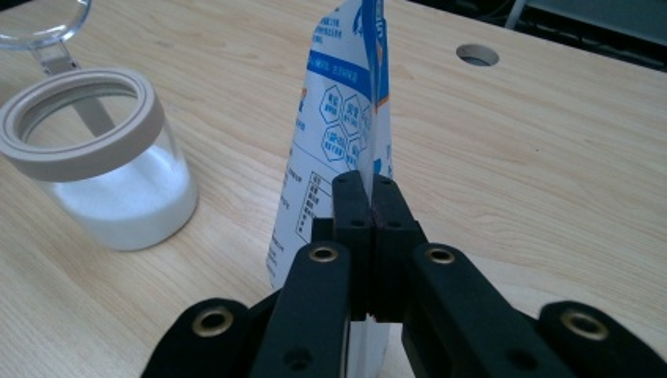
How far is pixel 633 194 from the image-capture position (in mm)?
275

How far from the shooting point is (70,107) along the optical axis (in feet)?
0.777

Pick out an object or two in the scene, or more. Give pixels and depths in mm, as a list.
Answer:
- open jar (101, 158): 171 mm

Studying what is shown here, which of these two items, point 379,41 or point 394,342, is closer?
point 379,41

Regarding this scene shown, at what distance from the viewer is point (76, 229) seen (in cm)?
24.3

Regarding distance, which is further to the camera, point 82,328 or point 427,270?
point 82,328

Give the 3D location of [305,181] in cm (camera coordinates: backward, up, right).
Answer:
(-15.6, 0.3, -1.2)

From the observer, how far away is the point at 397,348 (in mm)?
198

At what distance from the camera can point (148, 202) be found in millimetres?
210

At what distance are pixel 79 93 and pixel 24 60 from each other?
26.2cm

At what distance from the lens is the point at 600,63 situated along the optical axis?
396 mm

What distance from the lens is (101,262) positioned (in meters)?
0.228

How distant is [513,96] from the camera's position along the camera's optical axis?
35.3cm

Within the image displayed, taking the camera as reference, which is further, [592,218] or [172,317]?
[592,218]

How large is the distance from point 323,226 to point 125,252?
7.88 inches

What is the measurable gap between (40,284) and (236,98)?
0.215 meters

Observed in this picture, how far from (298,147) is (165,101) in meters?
0.242

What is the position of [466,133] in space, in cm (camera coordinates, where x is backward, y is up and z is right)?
(-31.6, 5.2, 12.4)
